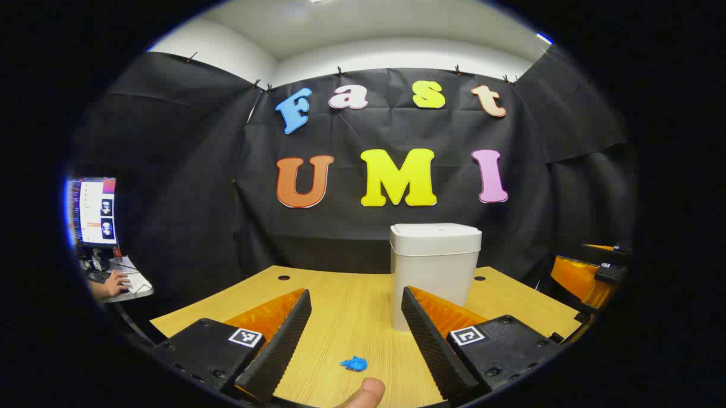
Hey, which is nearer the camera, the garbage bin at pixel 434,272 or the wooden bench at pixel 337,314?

garbage bin

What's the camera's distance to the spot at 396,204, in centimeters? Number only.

95.6

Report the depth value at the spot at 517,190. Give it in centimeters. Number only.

80.9

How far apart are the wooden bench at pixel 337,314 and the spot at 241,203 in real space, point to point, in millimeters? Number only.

883

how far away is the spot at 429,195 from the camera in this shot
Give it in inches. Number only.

37.1

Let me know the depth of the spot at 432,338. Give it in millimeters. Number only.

72

